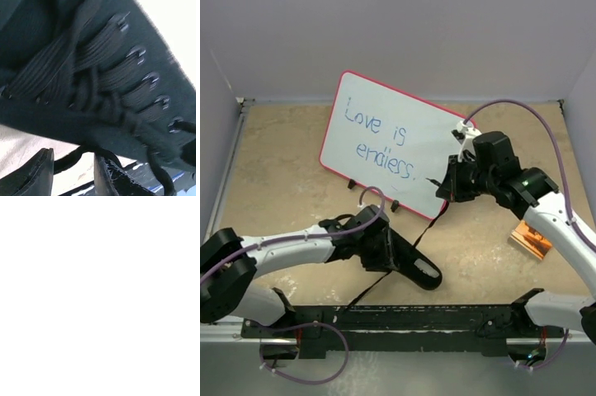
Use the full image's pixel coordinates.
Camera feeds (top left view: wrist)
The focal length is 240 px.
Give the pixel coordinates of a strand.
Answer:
(69, 156)

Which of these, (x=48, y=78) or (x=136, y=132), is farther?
(x=136, y=132)

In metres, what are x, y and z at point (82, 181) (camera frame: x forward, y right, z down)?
(0.222, -0.015, 0.081)

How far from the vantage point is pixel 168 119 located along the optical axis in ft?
0.420

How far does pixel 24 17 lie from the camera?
74 mm

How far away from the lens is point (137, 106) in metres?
0.112

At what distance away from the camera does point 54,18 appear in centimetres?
7.9

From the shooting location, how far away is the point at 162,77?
11.1 centimetres

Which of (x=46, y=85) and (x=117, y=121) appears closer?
(x=46, y=85)

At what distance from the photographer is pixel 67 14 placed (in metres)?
0.079

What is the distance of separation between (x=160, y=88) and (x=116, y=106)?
24 mm

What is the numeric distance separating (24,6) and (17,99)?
0.115 feet

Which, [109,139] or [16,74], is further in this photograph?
[109,139]

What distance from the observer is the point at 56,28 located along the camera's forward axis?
0.265 ft

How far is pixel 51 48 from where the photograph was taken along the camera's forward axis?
0.083 metres

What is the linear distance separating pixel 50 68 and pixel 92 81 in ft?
0.059

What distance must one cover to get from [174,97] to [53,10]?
0.075m

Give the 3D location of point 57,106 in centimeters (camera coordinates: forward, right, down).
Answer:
(9.9, -1.7, 0.3)
